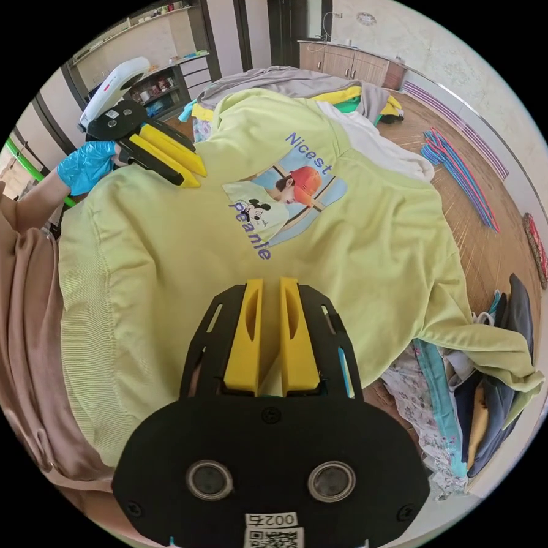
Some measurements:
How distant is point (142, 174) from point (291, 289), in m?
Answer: 0.296 meters
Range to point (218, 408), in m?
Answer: 0.043 meters
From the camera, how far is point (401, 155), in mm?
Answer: 257 millimeters
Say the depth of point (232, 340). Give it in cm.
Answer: 7.2 centimeters
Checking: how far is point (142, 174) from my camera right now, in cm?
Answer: 20.0 centimeters
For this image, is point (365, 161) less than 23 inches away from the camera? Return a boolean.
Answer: True
